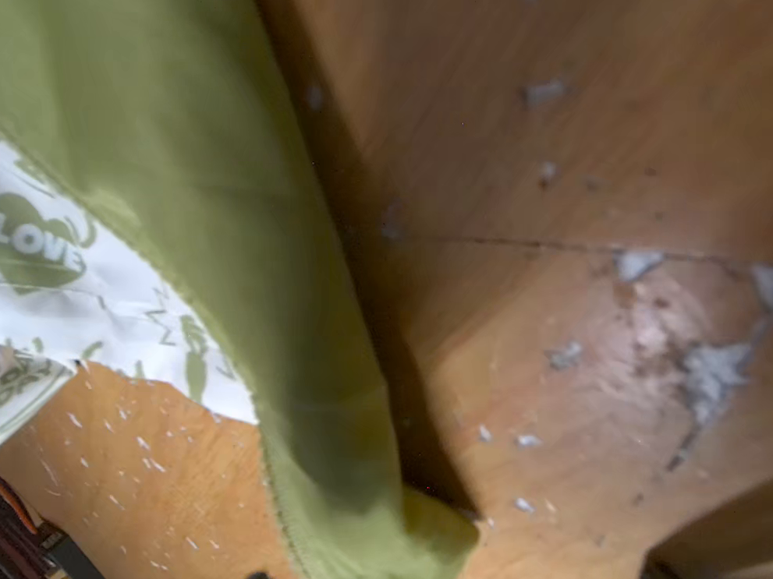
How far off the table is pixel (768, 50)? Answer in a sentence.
Its height is 0.0 cm.
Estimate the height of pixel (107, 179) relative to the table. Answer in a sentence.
Its height is 1.7 cm.
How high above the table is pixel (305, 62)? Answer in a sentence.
Its height is 0.0 cm.
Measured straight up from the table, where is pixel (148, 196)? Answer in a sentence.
It's 1.6 cm up.
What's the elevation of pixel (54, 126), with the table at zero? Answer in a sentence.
Its height is 1.6 cm.
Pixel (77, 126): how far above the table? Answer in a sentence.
It's 1.6 cm up.
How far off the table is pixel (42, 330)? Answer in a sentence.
It's 1.6 cm up.
